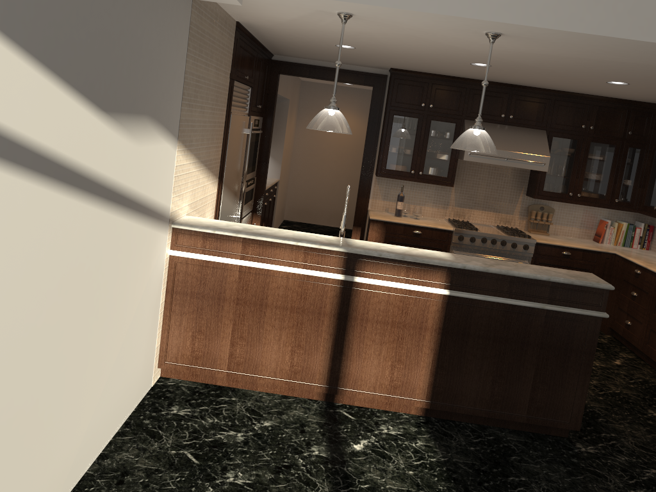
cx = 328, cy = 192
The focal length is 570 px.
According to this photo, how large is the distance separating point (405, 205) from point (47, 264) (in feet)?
16.2

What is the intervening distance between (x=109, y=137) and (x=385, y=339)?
2.17 meters

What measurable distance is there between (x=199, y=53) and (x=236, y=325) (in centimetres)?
181

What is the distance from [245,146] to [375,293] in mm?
2717

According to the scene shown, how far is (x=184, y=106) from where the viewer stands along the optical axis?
141 inches

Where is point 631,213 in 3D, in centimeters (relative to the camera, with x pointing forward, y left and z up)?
(681, -365, -25)

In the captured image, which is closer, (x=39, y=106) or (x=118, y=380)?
(x=39, y=106)

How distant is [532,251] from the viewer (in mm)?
6254

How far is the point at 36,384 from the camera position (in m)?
2.18

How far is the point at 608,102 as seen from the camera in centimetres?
639

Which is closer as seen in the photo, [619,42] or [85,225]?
[85,225]

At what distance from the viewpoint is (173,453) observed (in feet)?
9.96

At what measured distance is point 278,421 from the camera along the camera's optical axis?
3.51 metres

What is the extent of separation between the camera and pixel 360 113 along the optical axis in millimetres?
10313

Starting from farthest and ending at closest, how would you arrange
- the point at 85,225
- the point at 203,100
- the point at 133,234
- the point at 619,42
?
the point at 203,100 → the point at 619,42 → the point at 133,234 → the point at 85,225

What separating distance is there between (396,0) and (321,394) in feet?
8.55

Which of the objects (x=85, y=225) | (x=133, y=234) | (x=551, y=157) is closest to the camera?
(x=85, y=225)

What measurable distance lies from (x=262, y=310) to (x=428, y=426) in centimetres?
132

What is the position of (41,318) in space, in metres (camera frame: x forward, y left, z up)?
(2.15, 1.09, -0.48)

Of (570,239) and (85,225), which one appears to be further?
(570,239)

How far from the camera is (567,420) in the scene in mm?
3716

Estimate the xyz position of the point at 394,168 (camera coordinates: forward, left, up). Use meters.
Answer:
(6.58, -0.77, 0.28)

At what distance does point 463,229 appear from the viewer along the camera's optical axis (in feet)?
20.8
